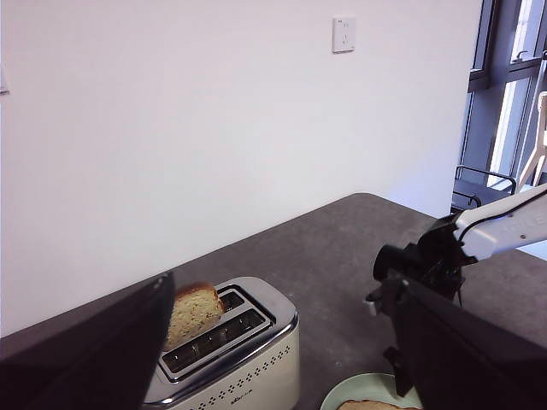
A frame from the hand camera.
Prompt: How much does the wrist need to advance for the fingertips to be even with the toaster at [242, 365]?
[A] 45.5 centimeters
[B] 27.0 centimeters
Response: [B]

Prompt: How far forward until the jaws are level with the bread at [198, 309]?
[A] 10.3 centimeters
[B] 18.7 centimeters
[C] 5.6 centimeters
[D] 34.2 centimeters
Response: [D]

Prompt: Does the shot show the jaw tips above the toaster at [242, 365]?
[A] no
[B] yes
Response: [B]

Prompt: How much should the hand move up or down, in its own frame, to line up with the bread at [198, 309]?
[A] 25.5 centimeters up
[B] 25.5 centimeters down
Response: [B]

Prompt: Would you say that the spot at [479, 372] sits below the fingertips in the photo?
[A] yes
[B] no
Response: [A]

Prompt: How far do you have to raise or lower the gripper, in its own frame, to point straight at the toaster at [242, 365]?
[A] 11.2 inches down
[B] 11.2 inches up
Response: [A]

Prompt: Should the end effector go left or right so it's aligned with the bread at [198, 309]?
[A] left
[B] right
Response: [A]

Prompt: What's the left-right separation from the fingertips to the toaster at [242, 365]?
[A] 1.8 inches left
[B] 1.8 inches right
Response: [A]

